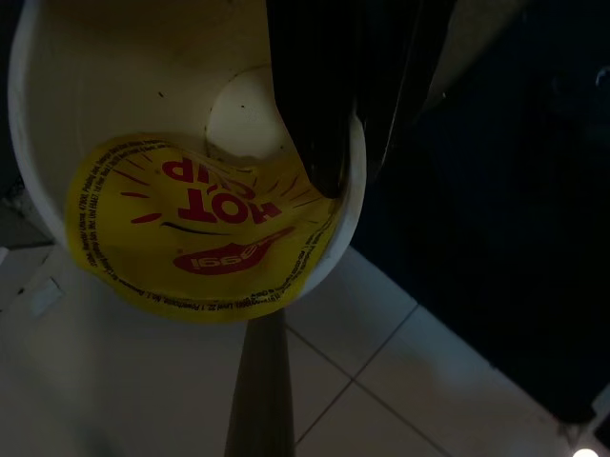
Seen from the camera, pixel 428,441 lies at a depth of 68.5 cm.
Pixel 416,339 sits 67.2 cm from the camera.
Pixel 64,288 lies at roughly 72.2 cm from the camera.
